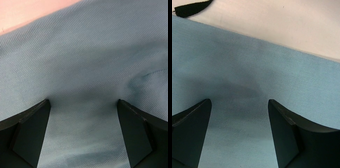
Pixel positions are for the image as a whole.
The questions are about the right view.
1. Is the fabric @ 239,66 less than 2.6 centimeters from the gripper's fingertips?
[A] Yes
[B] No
B
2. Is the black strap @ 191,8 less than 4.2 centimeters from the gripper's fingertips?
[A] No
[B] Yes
A
